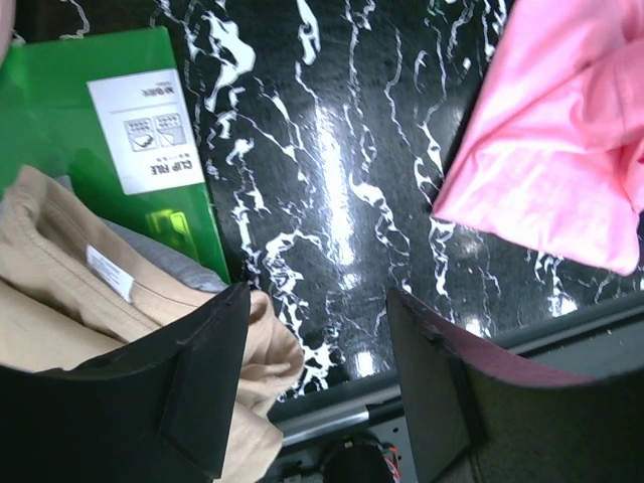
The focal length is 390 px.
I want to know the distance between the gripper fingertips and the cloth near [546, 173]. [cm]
27.8 cm
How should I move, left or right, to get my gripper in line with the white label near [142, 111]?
left
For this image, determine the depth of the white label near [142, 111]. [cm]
24.1 cm
